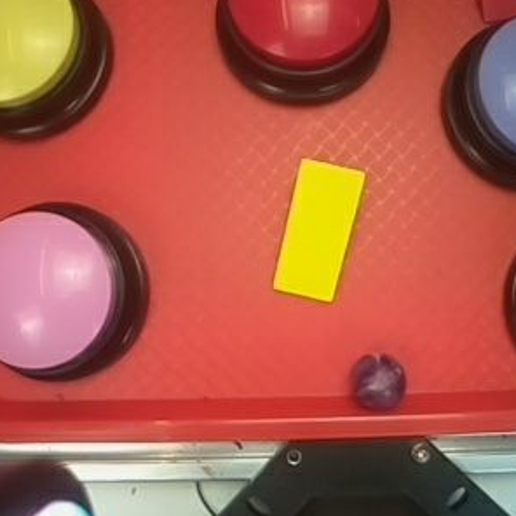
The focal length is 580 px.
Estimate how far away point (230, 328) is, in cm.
28.4
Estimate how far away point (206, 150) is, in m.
0.29
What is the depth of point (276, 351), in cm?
28.4
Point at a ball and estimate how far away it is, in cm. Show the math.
Pixel: (379, 379)
Opposite edges: (378, 354), (378, 410)
Span in the image = 410 − 354 = 56 px
Real span ≈ 2.5 cm
Depth = focal length × real span ÷ span in the image = 580 × 2.5 ÷ 56 = 25.9 cm
